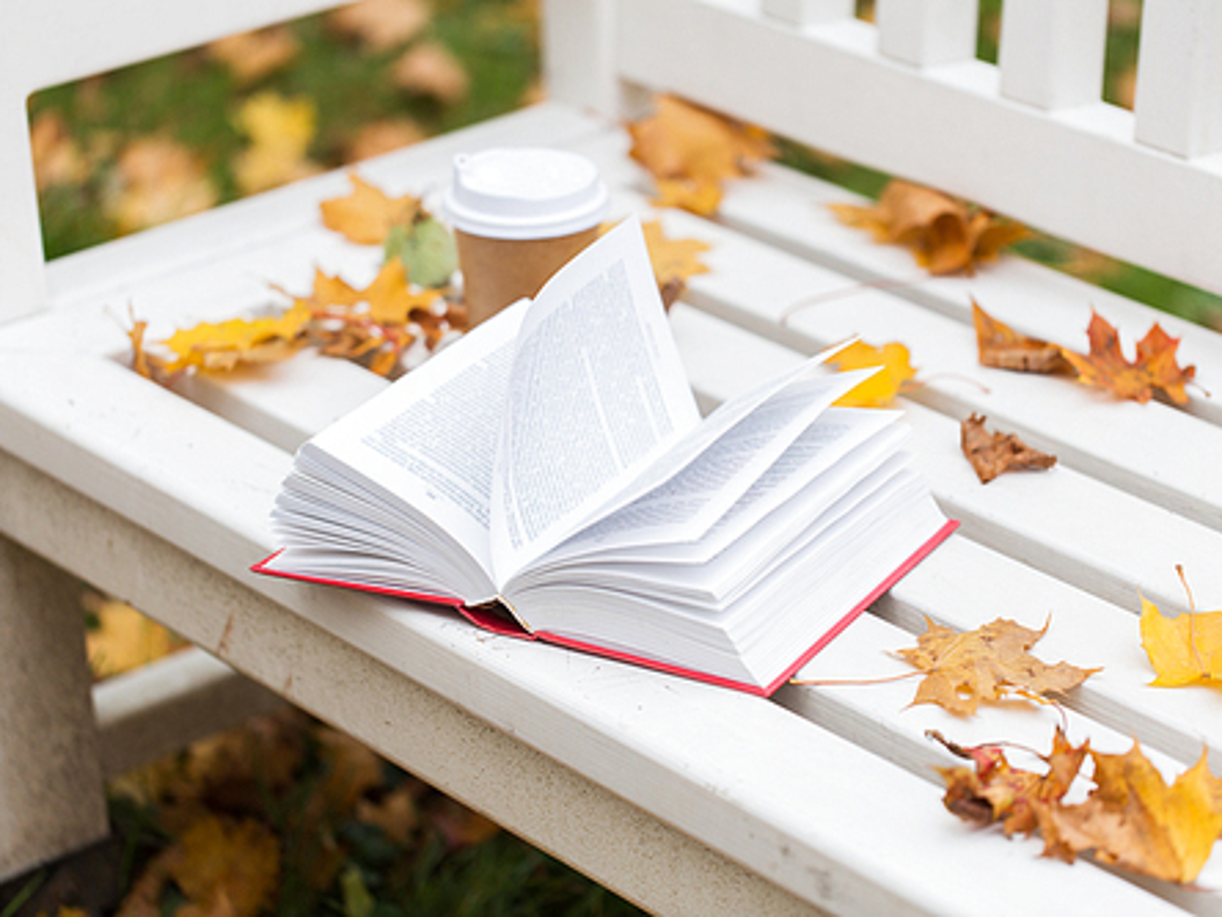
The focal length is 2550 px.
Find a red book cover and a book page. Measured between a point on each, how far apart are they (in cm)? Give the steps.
Red book cover: at (521, 631), depth ≈ 96.7 cm
Book page: at (584, 397), depth ≈ 98.8 cm
Difference in the image plane ≈ 9.2 cm
Depth difference = 98.8 - 96.7 = 2.1 cm
Straight-line distance = √(difference in the image plane² + depth difference²) = √(9.2² + 2.1²) = 9.4 cm
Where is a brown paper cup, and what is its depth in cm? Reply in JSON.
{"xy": [510, 268], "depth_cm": 112.8}
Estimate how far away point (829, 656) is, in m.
0.97
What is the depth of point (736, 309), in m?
1.22
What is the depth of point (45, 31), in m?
1.17
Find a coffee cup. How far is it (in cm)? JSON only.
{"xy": [518, 221], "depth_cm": 111.0}
